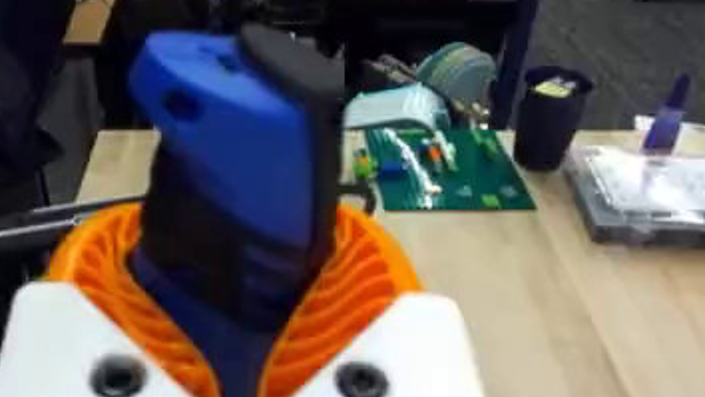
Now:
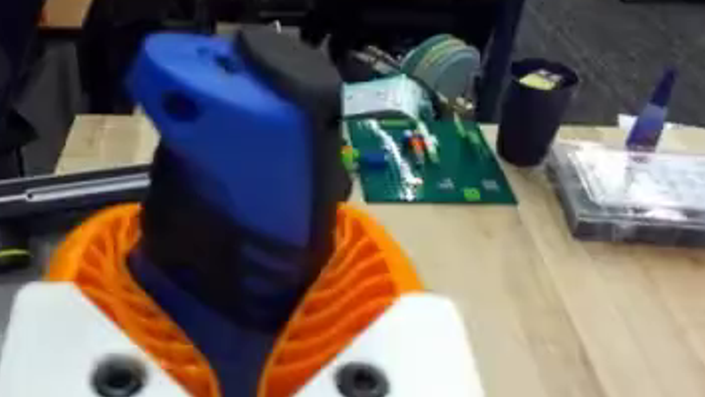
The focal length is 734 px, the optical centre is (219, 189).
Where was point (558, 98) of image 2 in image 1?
[573, 105]
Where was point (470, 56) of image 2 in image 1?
[485, 63]
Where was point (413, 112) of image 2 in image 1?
[429, 121]
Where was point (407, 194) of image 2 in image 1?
[426, 202]
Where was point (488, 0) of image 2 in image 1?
[501, 5]
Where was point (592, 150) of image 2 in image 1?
[609, 155]
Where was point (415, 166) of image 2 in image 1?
[433, 174]
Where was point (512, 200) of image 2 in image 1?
[531, 206]
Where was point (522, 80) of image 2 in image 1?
[538, 88]
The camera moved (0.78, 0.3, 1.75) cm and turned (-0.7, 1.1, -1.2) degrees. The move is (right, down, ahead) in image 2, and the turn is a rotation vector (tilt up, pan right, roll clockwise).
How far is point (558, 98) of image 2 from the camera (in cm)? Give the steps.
In image 1: (573, 105)
Lens distortion: small
Without the rotation = (573, 105) rotated by (0.7, -1.1, 1.2) degrees = (558, 104)
Disparity in y = 104 − 98 = 6 px, too small to triangulate
Depth ≈ 81.1 cm
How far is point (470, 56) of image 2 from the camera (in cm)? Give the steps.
In image 1: (485, 63)
Lens distortion: small
Without the rotation = (485, 63) rotated by (0.7, -1.1, 1.2) degrees = (472, 60)
Disparity in y = 60 − 56 = 4 px, too small to triangulate
Depth ≈ 120.3 cm
